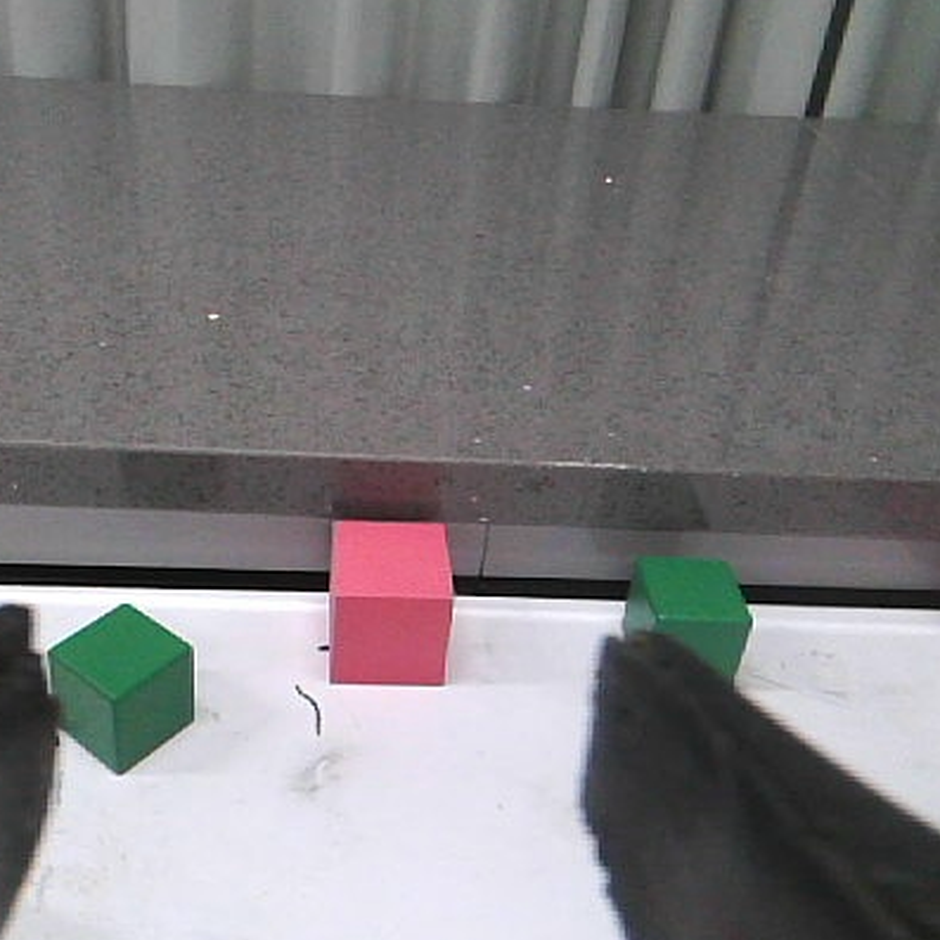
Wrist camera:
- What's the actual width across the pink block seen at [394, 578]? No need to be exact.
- around 6 cm
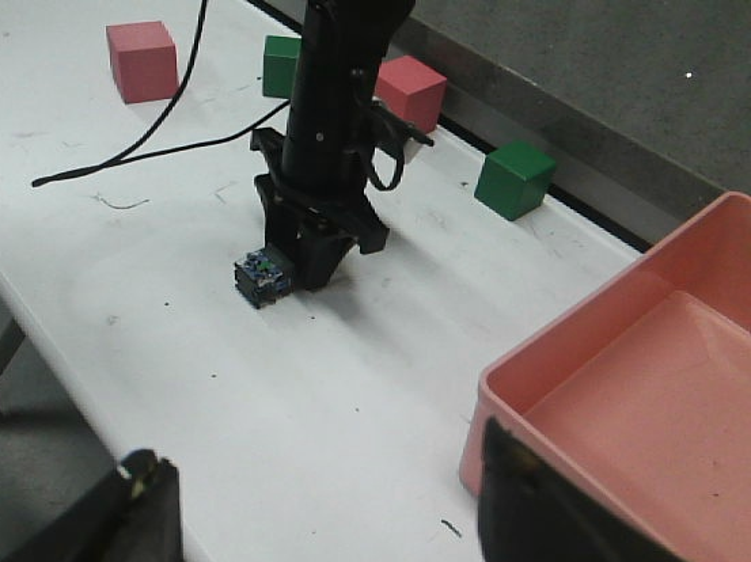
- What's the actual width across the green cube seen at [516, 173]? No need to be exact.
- around 6 cm
